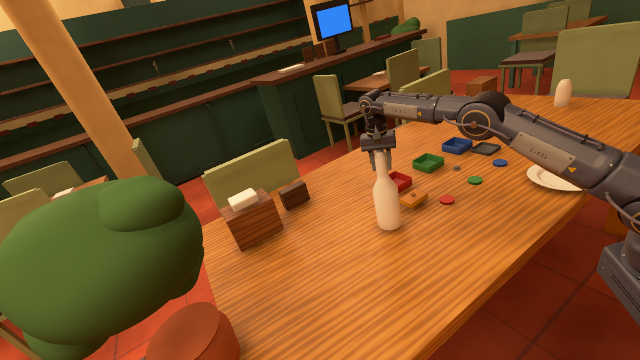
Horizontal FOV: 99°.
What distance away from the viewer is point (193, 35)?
4.288 m

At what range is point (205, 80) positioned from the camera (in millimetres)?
4948

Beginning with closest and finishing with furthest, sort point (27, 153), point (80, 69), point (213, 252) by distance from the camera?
point (213, 252), point (80, 69), point (27, 153)

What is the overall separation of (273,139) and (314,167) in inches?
56.35

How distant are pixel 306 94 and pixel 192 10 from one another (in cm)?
238.0

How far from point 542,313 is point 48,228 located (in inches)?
75.29

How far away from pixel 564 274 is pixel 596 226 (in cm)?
50.7

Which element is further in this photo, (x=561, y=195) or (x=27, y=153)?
(x=27, y=153)

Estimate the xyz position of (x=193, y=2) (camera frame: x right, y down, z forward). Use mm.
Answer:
(-1922, -2697, 4164)

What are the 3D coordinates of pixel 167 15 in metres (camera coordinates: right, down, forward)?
(-2.255, -2.432, 4.052)

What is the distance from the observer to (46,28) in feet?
8.438

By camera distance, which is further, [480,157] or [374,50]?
[374,50]

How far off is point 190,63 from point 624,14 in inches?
246.38

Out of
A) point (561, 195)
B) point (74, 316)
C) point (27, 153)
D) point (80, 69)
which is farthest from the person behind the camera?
point (27, 153)

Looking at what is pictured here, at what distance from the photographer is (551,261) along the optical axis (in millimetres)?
1612

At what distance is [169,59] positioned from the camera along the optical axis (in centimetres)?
422.3

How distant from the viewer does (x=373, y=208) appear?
1.176 m

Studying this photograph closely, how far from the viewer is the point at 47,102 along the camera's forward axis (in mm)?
3681

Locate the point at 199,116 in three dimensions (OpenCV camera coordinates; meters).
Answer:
(-1.758, -0.926, 3.998)

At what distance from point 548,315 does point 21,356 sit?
134.14 inches

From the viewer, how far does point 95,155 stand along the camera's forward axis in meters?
3.517

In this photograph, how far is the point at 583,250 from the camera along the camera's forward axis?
1.622m

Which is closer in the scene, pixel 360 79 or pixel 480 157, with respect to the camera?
pixel 480 157
